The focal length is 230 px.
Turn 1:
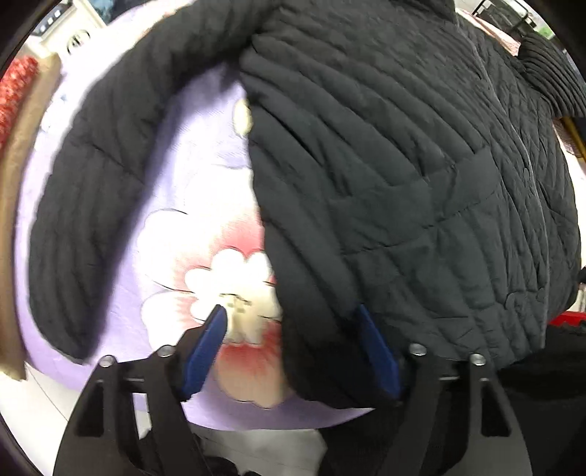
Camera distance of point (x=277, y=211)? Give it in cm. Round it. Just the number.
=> 12
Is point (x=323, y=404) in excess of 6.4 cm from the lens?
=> yes
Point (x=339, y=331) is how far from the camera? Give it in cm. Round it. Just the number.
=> 11
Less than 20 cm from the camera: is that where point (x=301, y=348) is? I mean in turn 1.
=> yes
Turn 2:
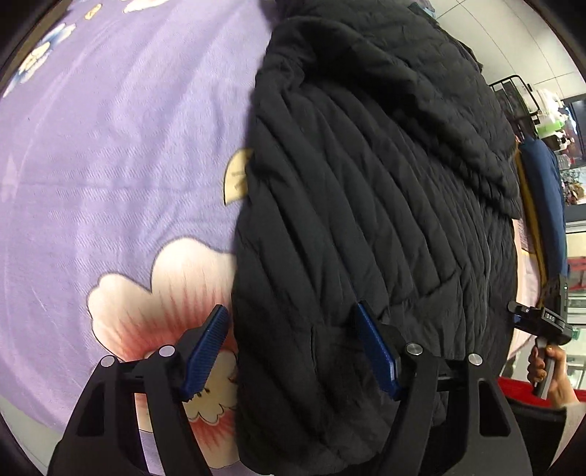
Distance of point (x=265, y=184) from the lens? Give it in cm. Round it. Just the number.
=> 12
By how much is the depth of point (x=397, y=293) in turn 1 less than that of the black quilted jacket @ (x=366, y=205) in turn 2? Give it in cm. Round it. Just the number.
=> 2
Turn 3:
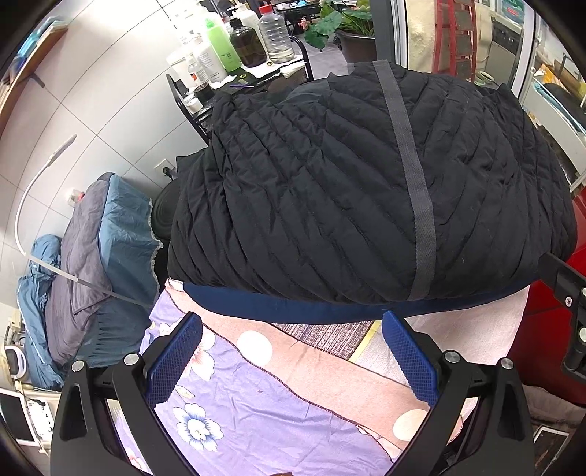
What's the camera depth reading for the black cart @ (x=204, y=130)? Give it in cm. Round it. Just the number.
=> 50
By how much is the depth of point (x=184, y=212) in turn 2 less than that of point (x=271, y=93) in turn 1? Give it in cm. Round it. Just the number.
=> 2
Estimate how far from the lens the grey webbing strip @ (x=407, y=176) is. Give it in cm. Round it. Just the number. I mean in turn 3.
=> 15
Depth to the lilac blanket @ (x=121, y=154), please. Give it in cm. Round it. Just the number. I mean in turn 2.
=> 10
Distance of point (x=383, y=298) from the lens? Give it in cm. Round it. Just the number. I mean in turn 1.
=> 11
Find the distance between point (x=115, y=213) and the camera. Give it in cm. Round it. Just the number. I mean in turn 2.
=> 10
